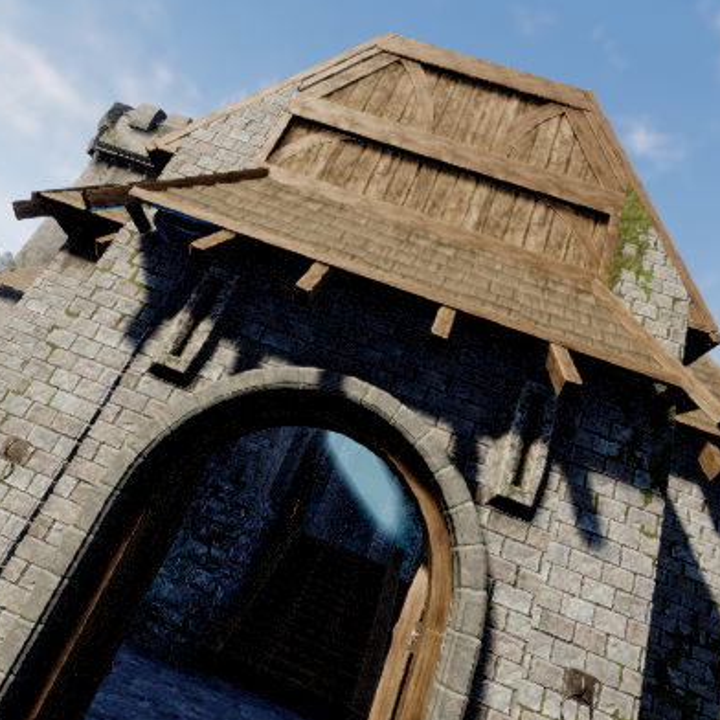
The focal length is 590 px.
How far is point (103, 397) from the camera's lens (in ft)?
19.8

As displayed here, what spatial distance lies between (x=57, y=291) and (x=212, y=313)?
4950 millimetres

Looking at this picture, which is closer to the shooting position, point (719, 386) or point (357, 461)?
point (719, 386)

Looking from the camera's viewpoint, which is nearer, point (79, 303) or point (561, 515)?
point (561, 515)

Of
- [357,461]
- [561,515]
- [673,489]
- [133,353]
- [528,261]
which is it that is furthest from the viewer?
[357,461]

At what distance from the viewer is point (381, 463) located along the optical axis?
3855 centimetres

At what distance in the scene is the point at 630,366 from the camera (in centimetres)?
534

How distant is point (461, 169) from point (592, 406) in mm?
3270

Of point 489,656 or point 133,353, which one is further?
point 133,353

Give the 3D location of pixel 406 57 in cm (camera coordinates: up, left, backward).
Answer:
(431, -67, -780)

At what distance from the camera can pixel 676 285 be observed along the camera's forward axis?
653 centimetres

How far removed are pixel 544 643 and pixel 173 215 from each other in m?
5.38

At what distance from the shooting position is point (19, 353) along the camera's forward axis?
945cm

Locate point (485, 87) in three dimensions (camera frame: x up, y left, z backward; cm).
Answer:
(385, -177, -772)

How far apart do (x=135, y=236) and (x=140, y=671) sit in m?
7.56

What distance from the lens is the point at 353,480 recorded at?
125ft

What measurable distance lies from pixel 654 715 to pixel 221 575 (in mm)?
8388

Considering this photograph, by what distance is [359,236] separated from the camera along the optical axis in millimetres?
6345

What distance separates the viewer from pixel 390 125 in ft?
24.0

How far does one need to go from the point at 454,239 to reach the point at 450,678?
4.28m

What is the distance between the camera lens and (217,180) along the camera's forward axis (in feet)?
21.6

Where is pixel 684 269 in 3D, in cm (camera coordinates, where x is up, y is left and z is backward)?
(109, -379, -659)

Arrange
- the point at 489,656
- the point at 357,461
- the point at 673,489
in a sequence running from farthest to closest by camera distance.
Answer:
1. the point at 357,461
2. the point at 673,489
3. the point at 489,656
